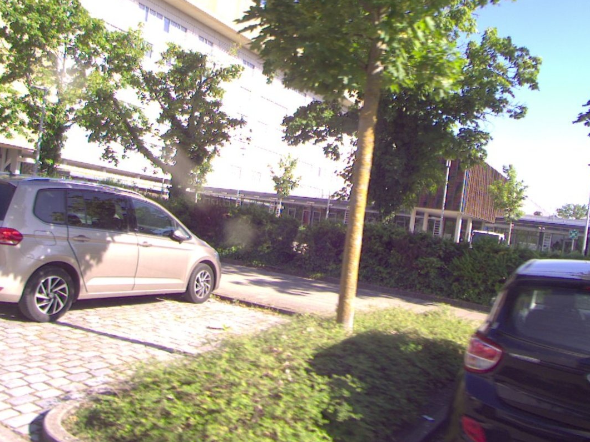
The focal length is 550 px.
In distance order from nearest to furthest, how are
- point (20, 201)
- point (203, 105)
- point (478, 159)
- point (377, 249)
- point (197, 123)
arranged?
point (20, 201), point (377, 249), point (478, 159), point (203, 105), point (197, 123)

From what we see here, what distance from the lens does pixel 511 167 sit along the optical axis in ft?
96.9

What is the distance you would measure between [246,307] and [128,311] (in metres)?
2.17

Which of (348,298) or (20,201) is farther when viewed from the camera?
(20,201)

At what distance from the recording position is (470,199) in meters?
43.8

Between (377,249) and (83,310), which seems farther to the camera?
(377,249)

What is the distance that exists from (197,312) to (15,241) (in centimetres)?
285

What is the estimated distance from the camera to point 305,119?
1454cm

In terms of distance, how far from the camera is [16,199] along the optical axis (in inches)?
241

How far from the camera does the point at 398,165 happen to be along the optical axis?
13.7 m

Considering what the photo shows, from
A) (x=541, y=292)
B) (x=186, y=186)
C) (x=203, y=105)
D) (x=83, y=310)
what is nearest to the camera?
(x=541, y=292)

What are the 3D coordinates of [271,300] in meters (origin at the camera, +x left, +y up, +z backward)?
(0.40, -1.32, -9.43)

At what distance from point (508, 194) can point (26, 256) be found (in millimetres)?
27663

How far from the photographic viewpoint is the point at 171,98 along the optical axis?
1600cm

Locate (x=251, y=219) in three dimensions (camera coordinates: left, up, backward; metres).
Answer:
(1.18, 0.04, -15.09)

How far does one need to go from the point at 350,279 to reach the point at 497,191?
27.4 meters

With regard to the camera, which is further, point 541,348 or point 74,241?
point 74,241

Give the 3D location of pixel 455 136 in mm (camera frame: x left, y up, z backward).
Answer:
(-3929, 1989, -13436)

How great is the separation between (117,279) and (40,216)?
1.21 meters

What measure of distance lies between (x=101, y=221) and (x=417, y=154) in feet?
28.9

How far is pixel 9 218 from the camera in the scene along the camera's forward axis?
603 centimetres

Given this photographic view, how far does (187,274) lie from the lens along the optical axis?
8509mm

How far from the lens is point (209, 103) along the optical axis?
1533 cm
